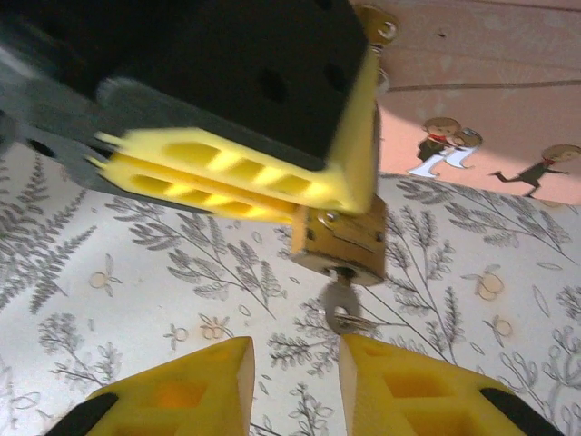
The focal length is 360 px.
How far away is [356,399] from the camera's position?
0.238 ft

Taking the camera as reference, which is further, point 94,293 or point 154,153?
point 94,293

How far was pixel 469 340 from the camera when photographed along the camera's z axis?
15.5 cm

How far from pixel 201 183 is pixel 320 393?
0.11 metres

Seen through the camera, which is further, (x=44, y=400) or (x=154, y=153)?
(x=44, y=400)

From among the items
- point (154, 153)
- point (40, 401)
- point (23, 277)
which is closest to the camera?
point (154, 153)

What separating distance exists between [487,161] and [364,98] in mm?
118

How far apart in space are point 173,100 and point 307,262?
58 mm

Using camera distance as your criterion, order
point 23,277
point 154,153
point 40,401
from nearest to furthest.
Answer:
point 154,153 → point 40,401 → point 23,277

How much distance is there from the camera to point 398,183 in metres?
0.19

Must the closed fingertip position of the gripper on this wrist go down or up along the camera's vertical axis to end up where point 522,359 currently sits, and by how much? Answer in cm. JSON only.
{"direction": "down", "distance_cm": 2.5}

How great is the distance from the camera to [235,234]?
0.18 meters

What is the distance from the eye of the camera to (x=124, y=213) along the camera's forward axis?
19.1cm

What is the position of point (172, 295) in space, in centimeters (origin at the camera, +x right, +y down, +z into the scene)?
(-5.8, 3.7, 17.0)

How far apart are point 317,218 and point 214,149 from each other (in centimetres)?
3.6

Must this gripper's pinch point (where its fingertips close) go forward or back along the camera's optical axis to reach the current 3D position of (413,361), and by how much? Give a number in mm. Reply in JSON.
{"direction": "back", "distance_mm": 20}

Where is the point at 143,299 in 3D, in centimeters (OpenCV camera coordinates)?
(-7.2, 3.9, 17.0)

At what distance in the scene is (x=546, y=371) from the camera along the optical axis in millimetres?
148

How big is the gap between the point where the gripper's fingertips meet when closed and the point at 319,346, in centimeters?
6.8

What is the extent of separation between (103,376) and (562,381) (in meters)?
0.20

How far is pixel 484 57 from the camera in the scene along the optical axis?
121 mm

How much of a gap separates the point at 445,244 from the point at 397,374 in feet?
0.39

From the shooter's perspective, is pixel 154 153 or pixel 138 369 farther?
pixel 138 369

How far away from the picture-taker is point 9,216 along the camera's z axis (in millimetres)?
193

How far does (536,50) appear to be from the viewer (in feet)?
0.39

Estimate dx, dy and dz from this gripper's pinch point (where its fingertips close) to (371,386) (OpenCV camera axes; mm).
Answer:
(13, -5, -29)

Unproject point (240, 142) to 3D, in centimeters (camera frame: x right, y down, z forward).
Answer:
(-0.9, -1.3, 5.9)
